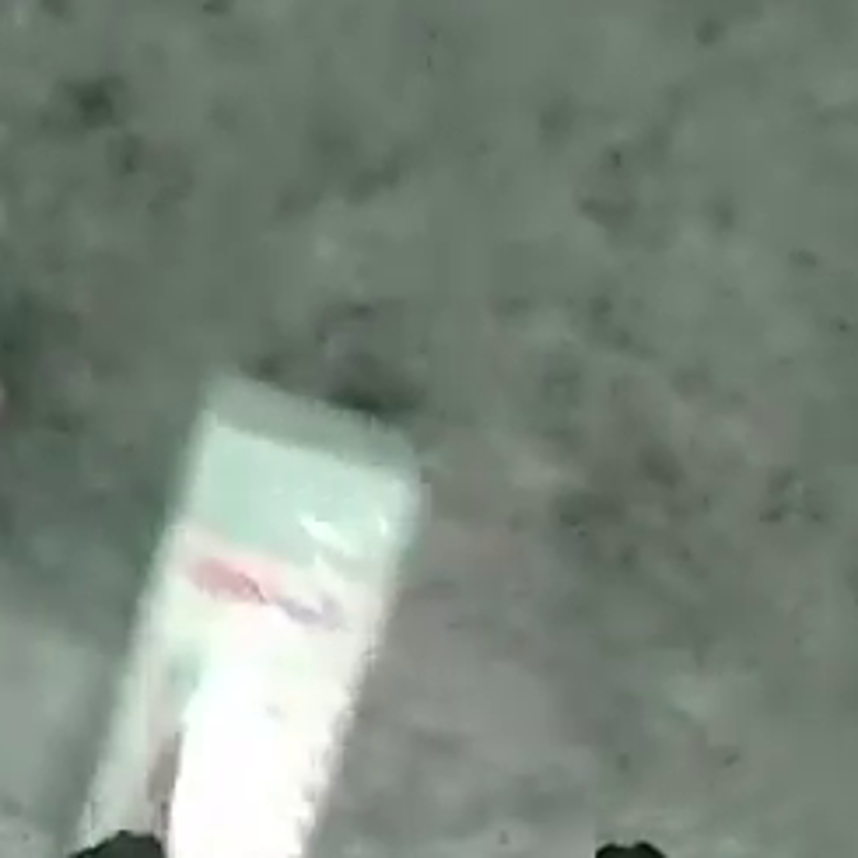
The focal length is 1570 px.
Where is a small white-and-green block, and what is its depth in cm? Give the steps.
Pixel: (250, 712)
Edge pixels: (111, 719), (328, 785)
Size in the image = sqrt((328 - 111)**2 + (785 - 719)**2) = 227 px
True size ~ 2.0 cm
Depth = focal length * true size / size in the image = 1570 * 2.0 / 227 = 13.8 cm
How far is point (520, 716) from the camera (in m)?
0.138
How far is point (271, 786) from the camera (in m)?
0.135
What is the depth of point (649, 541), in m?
0.131
